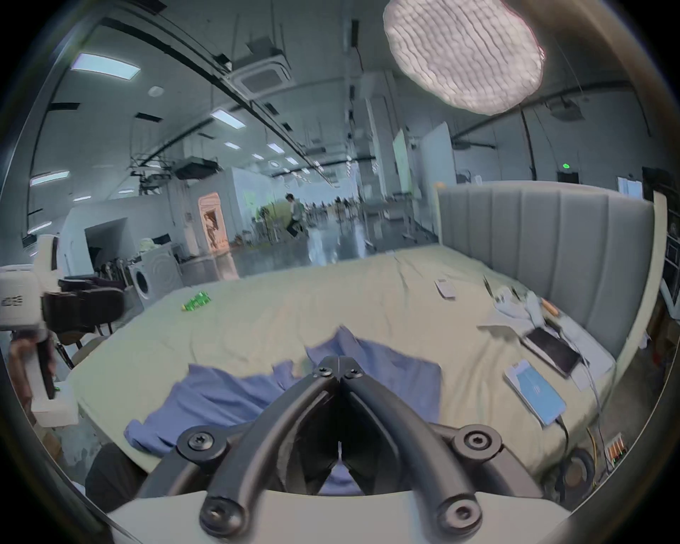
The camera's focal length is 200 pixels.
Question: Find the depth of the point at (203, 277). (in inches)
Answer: 147.2 inches

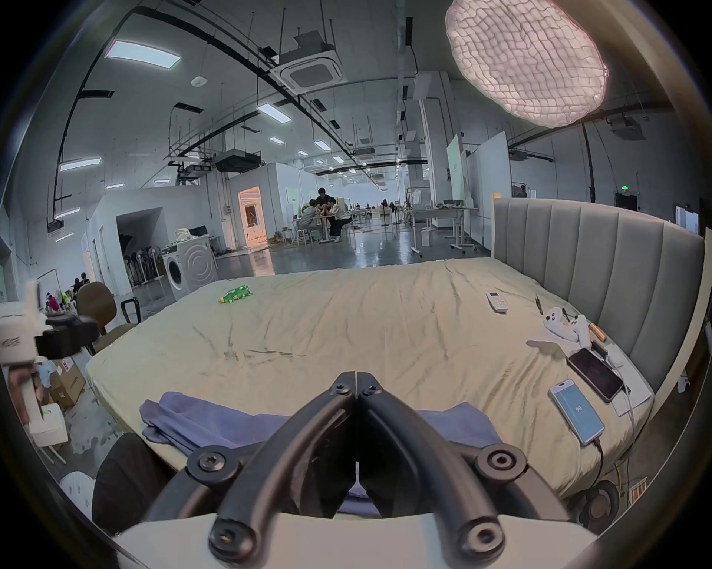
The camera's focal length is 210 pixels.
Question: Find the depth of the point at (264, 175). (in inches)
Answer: 255.5 inches

